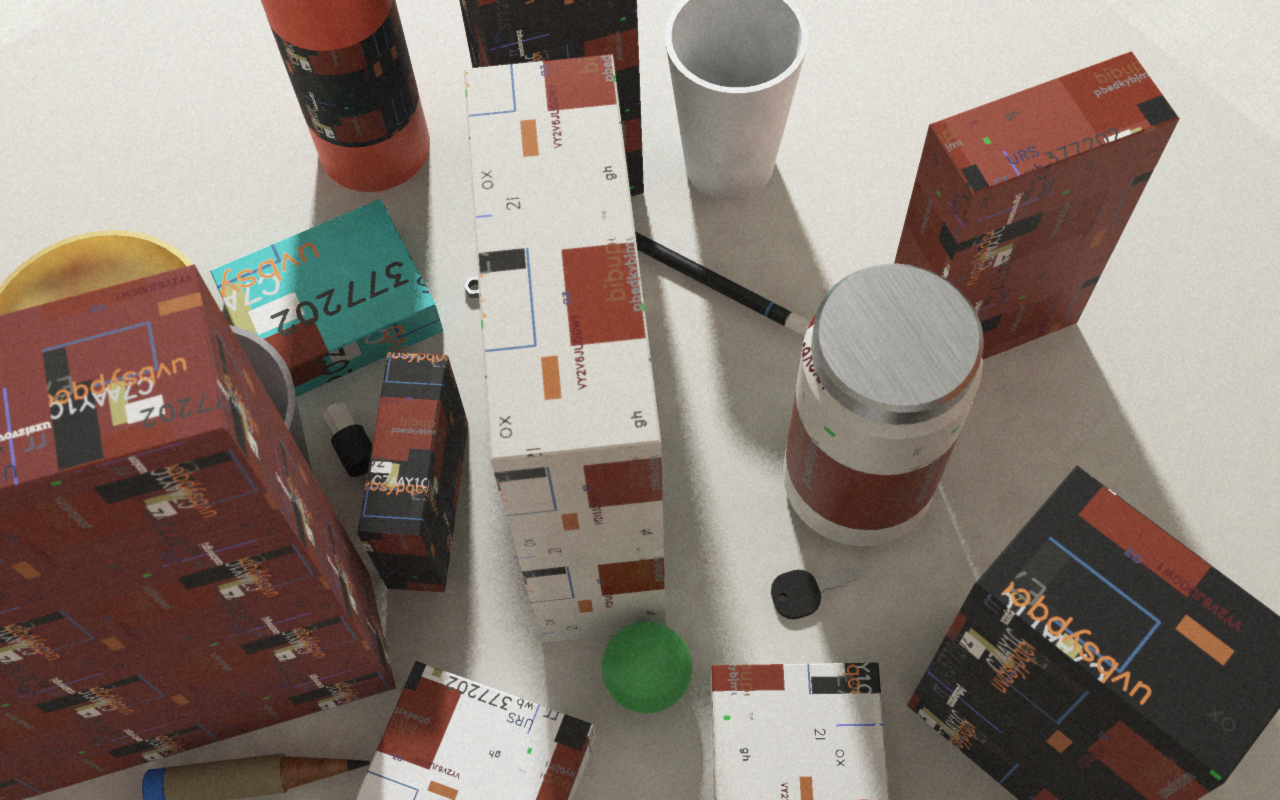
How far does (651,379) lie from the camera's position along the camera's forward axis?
1.627ft

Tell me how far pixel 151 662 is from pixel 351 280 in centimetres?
23.9

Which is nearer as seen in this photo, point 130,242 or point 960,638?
point 960,638

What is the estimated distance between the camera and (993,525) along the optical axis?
2.266ft

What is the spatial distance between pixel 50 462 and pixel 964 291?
1.291 ft

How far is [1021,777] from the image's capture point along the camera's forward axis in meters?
0.611

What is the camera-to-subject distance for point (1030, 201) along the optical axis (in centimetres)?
59.6

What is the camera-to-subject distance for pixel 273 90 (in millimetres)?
812

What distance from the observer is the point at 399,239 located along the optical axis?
0.735m

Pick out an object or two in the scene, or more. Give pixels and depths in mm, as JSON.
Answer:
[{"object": "box", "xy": [1103, 660], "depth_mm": 492}]

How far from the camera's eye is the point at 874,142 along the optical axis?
31.01 inches

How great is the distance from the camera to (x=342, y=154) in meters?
0.753

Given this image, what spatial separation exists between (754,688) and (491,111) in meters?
0.267

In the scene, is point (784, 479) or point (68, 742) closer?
point (68, 742)

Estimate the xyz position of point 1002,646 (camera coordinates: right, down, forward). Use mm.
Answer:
(129, 88, 526)

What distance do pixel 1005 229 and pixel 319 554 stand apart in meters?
0.305

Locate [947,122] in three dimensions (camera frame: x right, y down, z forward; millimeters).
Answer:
(122, -110, 586)

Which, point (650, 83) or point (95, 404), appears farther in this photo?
point (650, 83)
